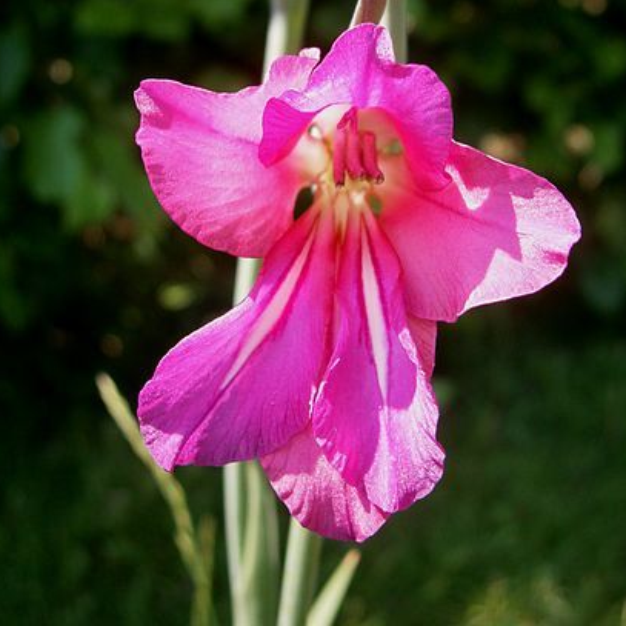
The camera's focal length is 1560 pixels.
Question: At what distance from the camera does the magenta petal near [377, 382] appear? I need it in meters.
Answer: 0.162

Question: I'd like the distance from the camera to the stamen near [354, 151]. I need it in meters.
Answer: 0.173

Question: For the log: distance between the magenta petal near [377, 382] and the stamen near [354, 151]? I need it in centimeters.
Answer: 2.6

